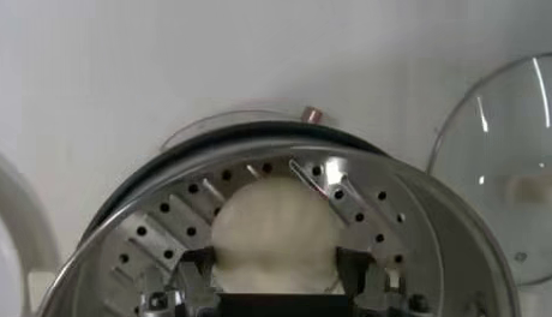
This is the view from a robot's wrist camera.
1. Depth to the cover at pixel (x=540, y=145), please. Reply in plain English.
About 47.5 centimetres from the camera.
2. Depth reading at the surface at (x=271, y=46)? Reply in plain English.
Looks like 39.1 centimetres.
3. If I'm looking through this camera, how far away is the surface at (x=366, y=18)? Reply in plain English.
40.6 centimetres or so.
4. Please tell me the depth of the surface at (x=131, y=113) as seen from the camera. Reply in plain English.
Its depth is about 37.5 centimetres.
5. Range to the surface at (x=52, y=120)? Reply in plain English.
36.1 centimetres or so.
